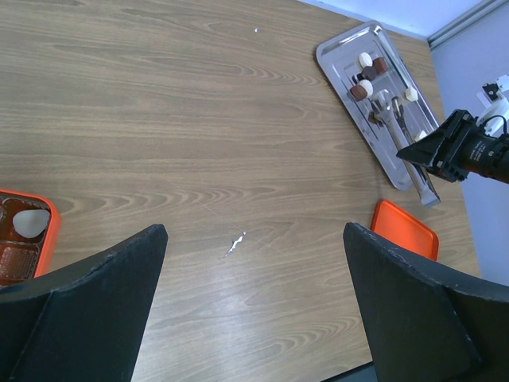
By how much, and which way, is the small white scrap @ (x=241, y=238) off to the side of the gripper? Left: 0.9 inches.
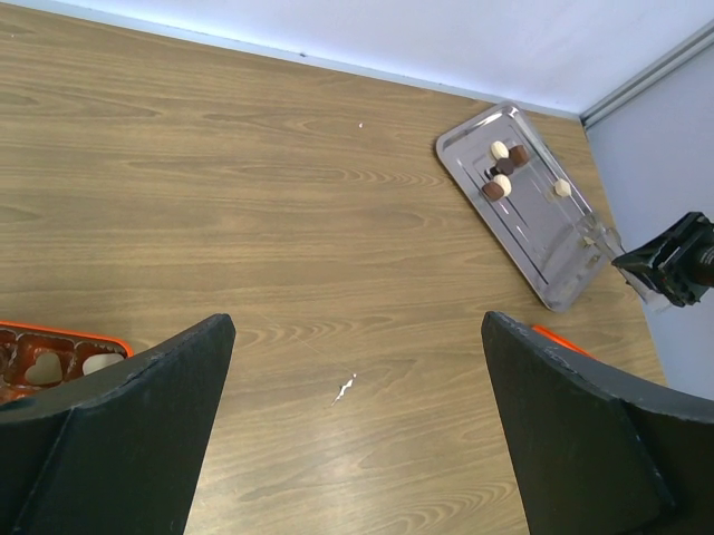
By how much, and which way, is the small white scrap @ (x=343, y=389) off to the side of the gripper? Left: 0.7 inches.
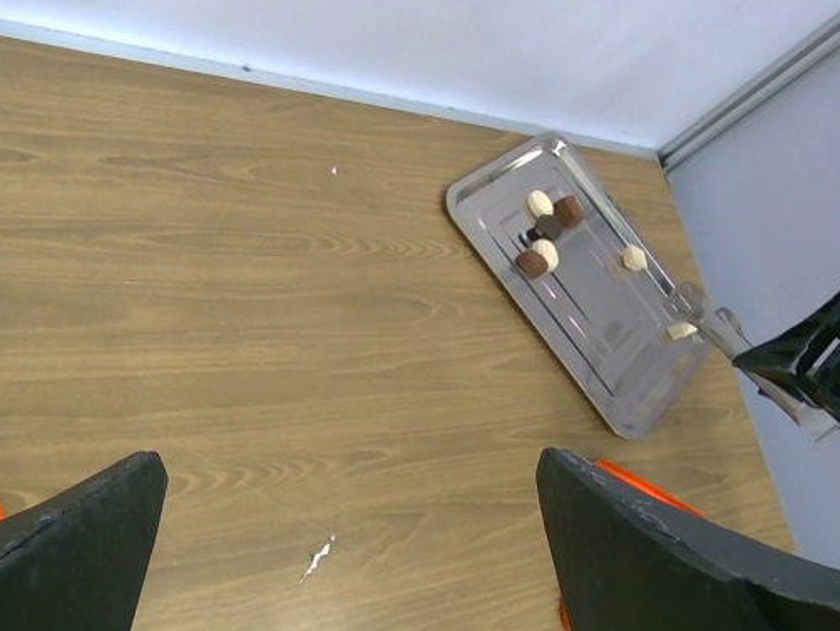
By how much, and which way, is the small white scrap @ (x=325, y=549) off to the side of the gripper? Left: 0.9 inches.
